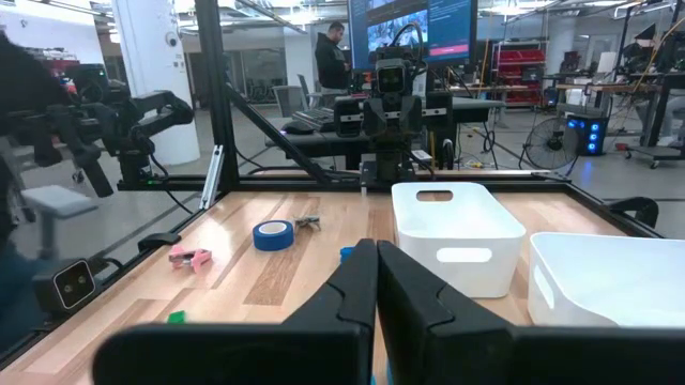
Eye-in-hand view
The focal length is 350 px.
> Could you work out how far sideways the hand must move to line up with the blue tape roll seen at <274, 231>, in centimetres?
left: 11.7 cm
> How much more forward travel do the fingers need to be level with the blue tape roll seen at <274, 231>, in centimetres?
38.3 cm
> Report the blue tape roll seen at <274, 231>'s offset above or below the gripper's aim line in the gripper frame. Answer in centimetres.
down: 18.1 cm
